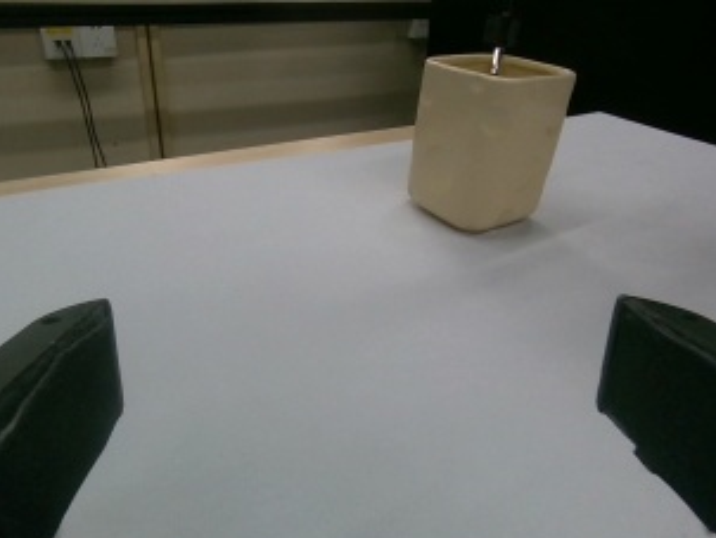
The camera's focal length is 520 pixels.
Prompt: Of left or right, which half of the picture lacks the cream square cup @ column 491, row 117?
Response: left

Prompt: If you tore the picture into two strips with a vertical tear separating the white wall socket @ column 100, row 46 from the cream square cup @ column 491, row 117, which strip would the white wall socket @ column 100, row 46 be on, the left or right strip?
Response: left

